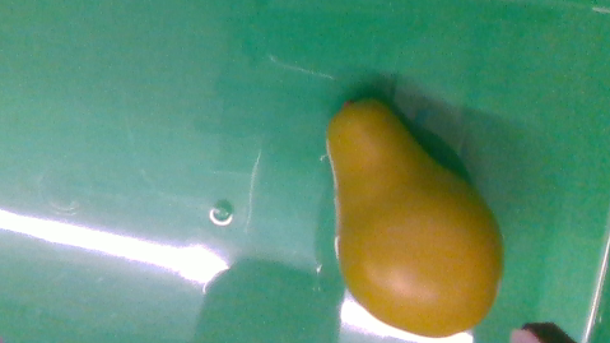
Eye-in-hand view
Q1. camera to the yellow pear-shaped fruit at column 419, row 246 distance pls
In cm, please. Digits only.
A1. 29.0

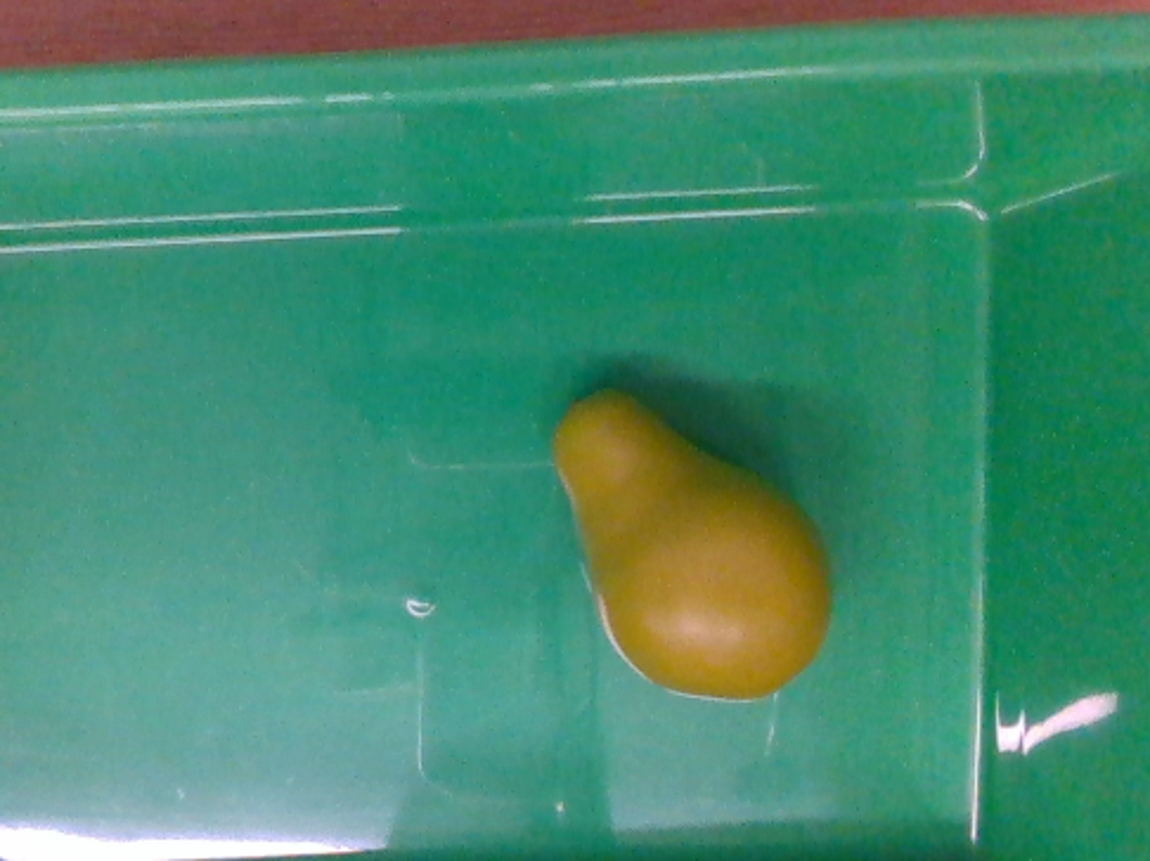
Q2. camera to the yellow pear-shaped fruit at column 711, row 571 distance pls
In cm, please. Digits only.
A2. 38.5

